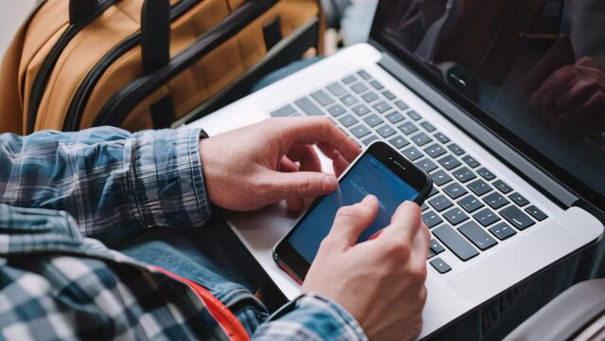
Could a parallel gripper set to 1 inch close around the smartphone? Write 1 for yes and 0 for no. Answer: 0
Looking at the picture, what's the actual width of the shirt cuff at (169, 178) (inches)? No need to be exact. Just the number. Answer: 3
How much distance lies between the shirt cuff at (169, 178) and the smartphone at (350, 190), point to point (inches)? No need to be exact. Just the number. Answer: 6
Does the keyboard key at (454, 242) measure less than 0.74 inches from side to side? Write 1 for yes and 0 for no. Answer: 0
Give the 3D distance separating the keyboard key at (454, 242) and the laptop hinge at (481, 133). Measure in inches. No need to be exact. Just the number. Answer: 5
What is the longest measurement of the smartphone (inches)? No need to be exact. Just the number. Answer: 6
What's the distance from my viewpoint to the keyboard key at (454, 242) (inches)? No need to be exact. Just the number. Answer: 29
